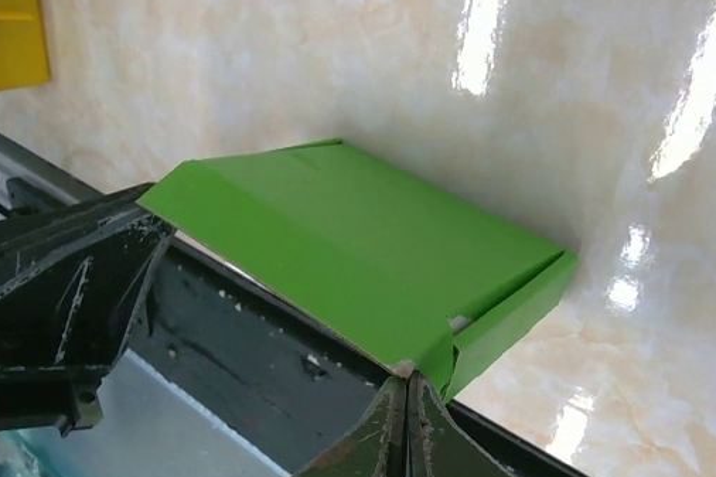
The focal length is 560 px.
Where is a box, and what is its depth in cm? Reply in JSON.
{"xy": [420, 278], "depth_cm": 16.8}
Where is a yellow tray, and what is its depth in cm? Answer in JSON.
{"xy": [9, 58], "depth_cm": 35.8}
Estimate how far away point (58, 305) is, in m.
0.209
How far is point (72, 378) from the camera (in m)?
0.227
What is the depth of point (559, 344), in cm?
23.4
